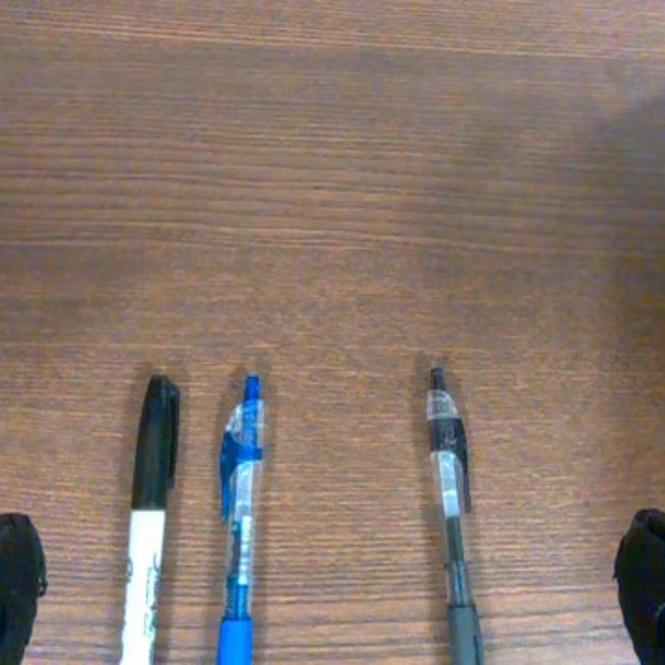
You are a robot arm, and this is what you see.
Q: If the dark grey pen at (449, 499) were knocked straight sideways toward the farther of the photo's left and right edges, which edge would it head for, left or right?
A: left
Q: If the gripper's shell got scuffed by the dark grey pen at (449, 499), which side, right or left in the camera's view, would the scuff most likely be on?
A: right
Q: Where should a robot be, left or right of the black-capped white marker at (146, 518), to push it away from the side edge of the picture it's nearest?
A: left
